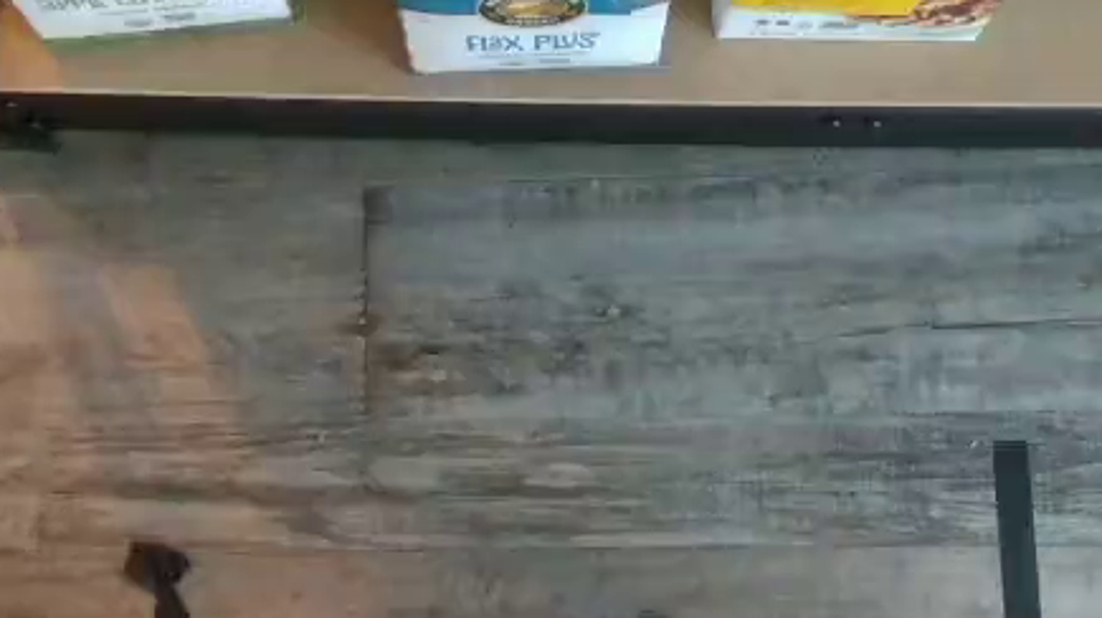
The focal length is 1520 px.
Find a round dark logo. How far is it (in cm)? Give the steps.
Pixel: (528, 6)
Endpoints: (480, 6), (586, 6)
Apparent span = 586 - 480 = 106 px
Real span ~ 4.8 cm
Depth = focal length * real span / apparent span = 1520 * 4.8 / 106 = 68.8 cm
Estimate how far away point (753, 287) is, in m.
0.837
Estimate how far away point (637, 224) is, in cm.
84.1
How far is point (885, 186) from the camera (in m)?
0.840
